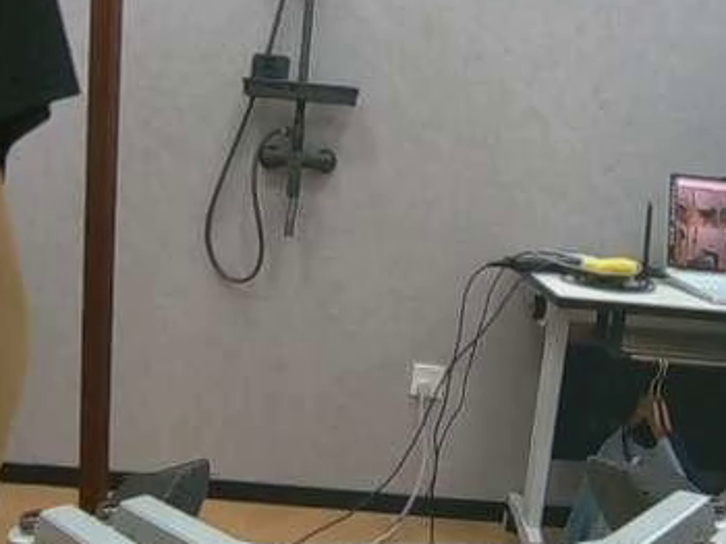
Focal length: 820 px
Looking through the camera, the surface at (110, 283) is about 1.3m away.
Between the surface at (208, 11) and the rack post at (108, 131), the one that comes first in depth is the rack post at (108, 131).
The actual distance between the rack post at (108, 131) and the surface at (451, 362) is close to 1.2m.
